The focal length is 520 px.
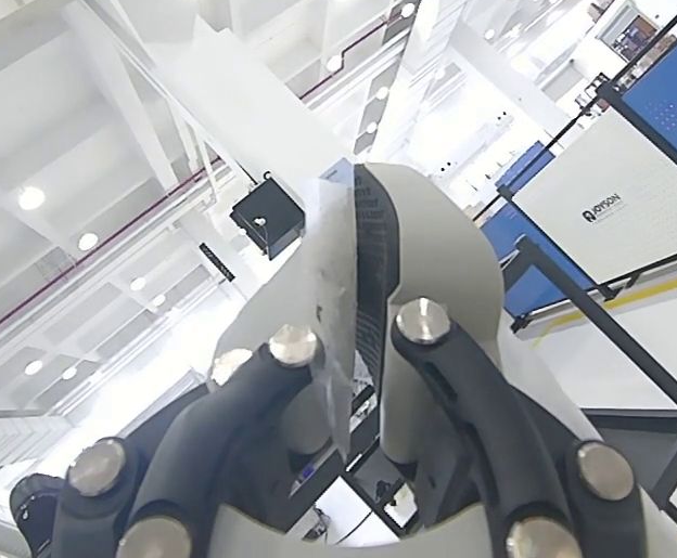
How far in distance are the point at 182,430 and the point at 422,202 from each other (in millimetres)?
55

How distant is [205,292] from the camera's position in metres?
5.715

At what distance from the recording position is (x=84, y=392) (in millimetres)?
5691

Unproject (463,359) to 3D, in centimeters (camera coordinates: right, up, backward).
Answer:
(1.8, -1.2, -8.2)

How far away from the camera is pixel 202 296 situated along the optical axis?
571.8 cm

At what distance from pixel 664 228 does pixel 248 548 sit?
10.134 feet

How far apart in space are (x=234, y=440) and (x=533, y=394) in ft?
0.156

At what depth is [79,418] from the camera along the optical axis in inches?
223.74

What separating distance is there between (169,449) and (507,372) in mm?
54

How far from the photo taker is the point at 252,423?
0.079 metres

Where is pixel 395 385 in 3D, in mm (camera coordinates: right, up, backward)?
(9, -18, -91)

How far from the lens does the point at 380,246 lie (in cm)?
10.1

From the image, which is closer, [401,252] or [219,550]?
[219,550]

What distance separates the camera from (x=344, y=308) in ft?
0.334

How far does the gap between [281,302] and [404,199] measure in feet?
0.097

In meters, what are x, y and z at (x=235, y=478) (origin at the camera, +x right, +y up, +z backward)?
(-0.014, -0.026, -0.077)

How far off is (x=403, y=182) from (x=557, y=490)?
0.192 ft

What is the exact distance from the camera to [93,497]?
0.075 meters

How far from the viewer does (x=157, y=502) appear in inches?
2.74
